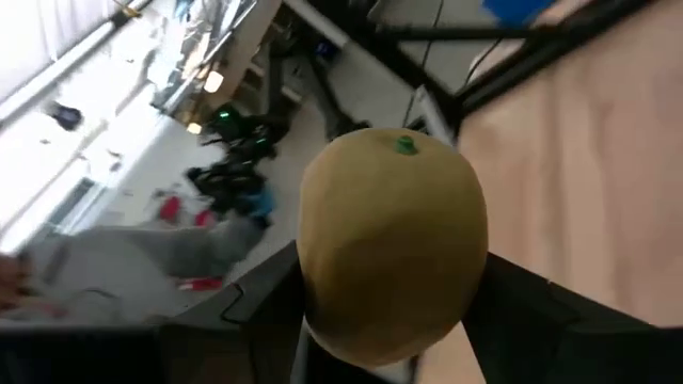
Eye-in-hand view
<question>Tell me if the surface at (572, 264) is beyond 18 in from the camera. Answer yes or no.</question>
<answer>no</answer>
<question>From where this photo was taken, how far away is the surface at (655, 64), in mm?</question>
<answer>392 mm</answer>
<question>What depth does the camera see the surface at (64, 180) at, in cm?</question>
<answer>393.3 cm</answer>
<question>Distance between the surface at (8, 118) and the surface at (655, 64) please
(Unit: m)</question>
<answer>4.300 m</answer>
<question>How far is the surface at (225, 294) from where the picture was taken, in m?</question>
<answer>0.069 m</answer>
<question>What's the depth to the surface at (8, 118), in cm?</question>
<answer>305.1 cm</answer>
